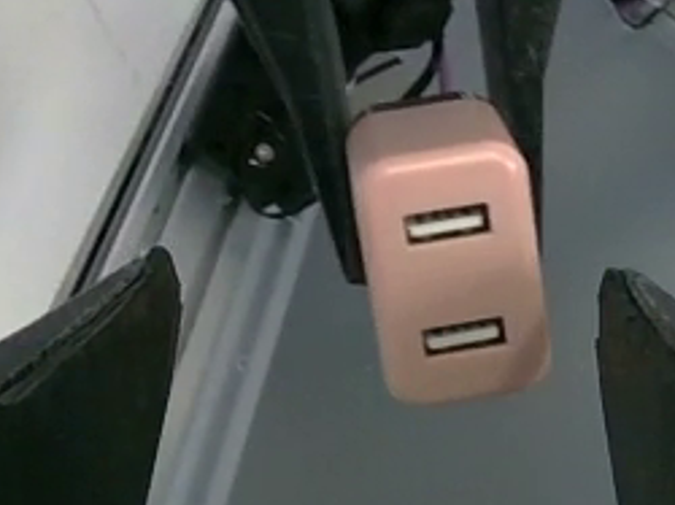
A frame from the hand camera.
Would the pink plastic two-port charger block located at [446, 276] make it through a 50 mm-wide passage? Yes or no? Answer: yes
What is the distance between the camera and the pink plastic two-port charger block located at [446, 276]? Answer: about 15.5 cm
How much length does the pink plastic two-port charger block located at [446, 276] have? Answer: about 4.8 cm
